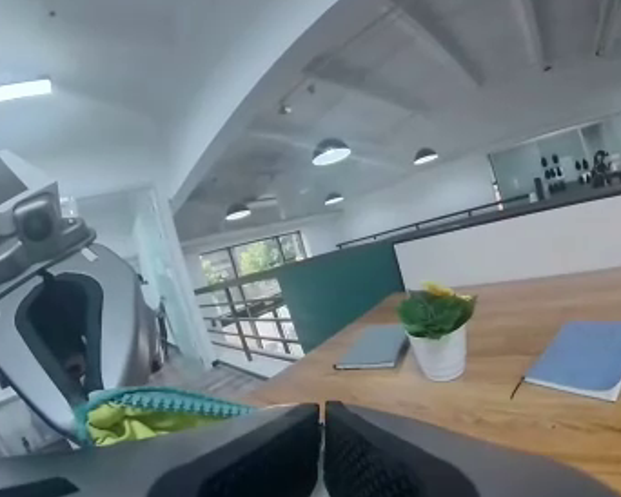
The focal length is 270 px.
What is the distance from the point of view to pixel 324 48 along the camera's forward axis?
1.461m

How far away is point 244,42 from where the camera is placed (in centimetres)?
170.4

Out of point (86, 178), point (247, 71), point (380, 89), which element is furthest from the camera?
point (380, 89)

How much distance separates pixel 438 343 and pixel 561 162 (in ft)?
20.525

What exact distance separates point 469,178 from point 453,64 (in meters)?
2.267

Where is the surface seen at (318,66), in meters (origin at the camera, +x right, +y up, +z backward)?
(0.091, 2.553, -3.482)

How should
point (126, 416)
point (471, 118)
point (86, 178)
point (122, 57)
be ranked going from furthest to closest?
point (471, 118) > point (86, 178) > point (122, 57) > point (126, 416)

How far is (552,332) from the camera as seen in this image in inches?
16.28

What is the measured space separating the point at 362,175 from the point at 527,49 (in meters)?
3.942

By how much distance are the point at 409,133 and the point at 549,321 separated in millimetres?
5901

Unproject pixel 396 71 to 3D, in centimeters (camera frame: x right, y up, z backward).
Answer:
(133.9, 285.3, -388.9)

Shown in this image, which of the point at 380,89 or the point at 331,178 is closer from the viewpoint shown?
the point at 380,89

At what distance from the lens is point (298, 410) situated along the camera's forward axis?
0.098 metres

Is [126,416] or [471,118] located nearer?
[126,416]

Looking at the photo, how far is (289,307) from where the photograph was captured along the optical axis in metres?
1.551

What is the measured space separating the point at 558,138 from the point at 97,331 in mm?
6663

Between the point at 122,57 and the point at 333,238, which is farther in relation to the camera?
the point at 333,238

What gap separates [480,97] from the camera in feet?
14.736

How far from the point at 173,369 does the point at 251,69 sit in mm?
3617

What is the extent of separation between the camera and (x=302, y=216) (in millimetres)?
5759

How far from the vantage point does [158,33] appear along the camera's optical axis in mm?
1992

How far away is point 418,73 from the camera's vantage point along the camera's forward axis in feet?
13.031

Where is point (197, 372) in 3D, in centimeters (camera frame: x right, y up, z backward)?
(-140.4, -150.0, -303.6)
